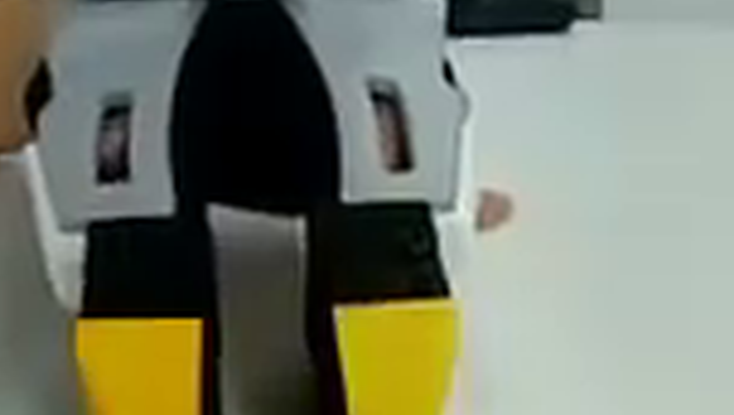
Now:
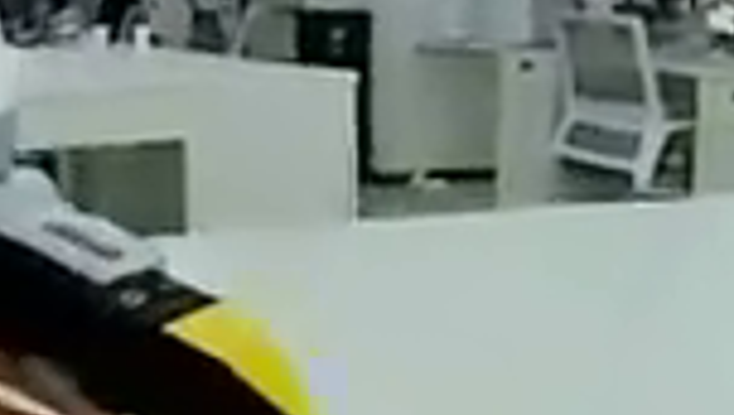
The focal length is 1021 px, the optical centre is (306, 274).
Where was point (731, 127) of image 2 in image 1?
out of view
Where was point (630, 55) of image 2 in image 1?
out of view
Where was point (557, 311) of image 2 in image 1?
out of view
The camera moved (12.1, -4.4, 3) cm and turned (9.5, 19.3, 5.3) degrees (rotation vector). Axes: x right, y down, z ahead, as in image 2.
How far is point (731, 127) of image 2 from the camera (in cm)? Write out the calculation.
Match in image 1: out of view, so can't triangulate
Depth ≈ 294.8 cm
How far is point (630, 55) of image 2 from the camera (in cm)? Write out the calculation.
Match in image 1: out of view, so can't triangulate
Depth ≈ 330.4 cm
